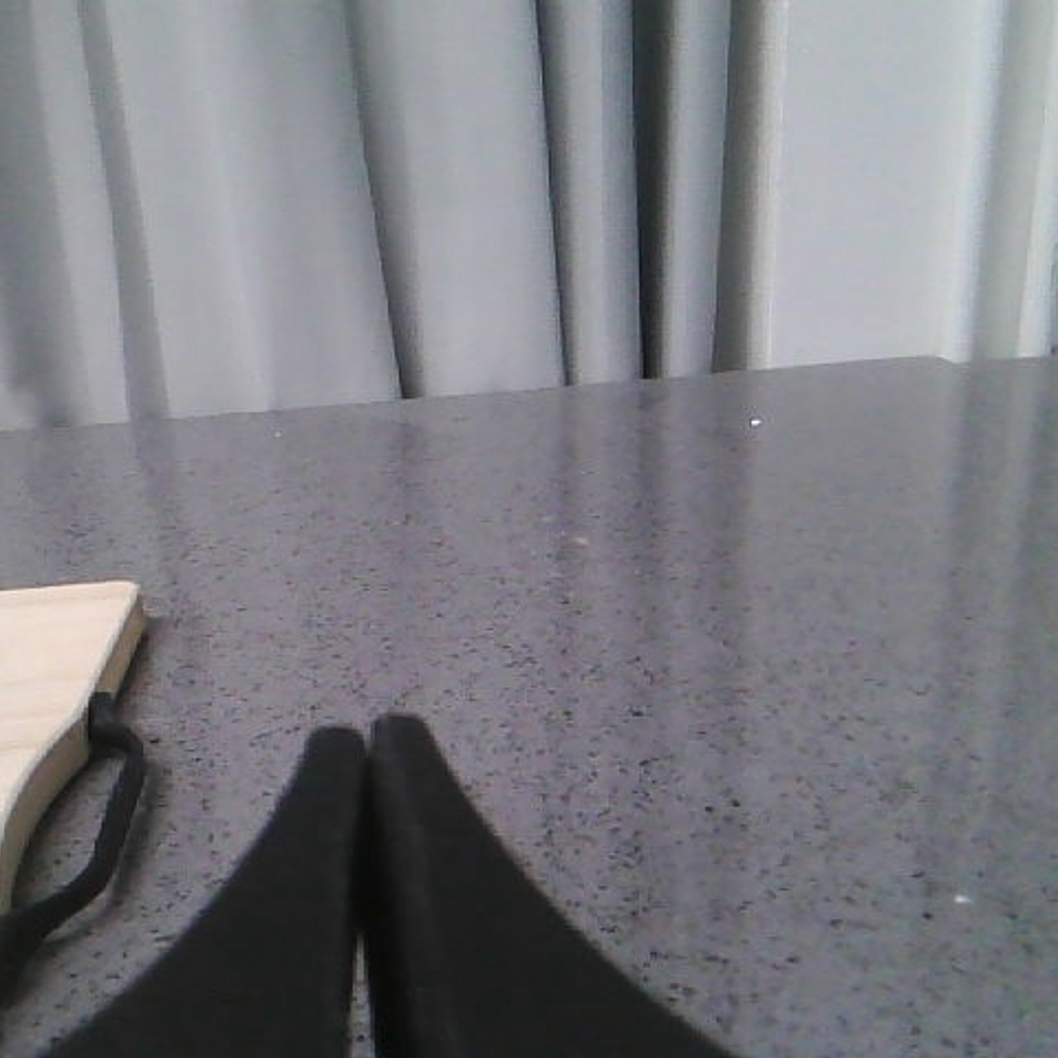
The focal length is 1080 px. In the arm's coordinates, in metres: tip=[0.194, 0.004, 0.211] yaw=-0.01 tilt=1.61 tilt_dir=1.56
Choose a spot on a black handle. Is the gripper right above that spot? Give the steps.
Black handle: pixel (9, 935)
Spot straight below the gripper: below the picture
Error right in the picture ≈ -0.086 m
Error up in the picture ≈ 0.095 m
Picture right, in the arm's axes = (cos(yaw), sin(yaw)) = (cos(-0.01), sin(-0.01)) = (1.000, -0.010)
Picture up, in the arm's axes = (-sin(yaw), cos(yaw)) = (0.010, 1.000)
Move = error right × picture right + error up × picture up = -0.086 × (1.000, -0.010) + 0.095 × (0.010, 1.000) = (-0.085, 0.096) m
Goal = tip + move = (0.194, 0.004) + (-0.085, 0.096) = (0.109, 0.100) m
Distance to move = √((-0.085)² + 0.096²) = 0.128 m
Lined up (within 0.02 m)? 0.128 ≥ 0.02, so no
